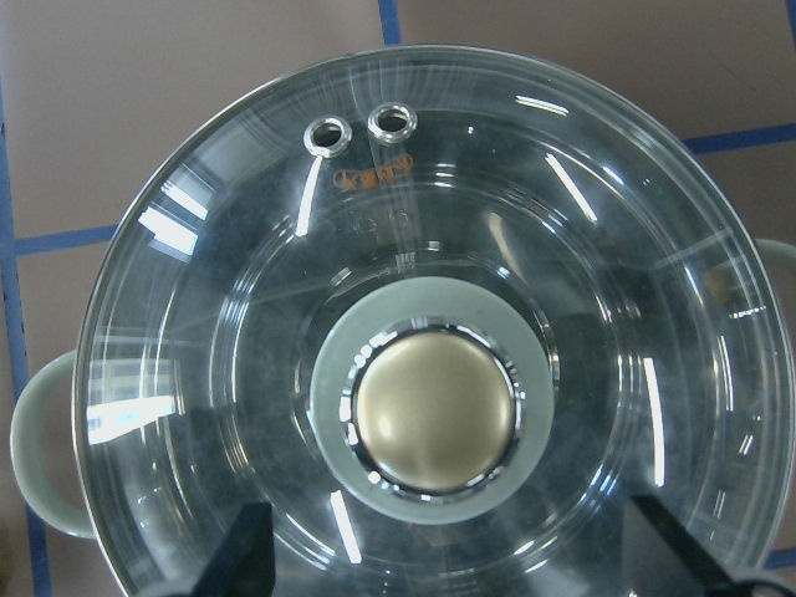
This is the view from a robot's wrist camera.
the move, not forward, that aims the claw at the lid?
4 mm left / 58 mm up.

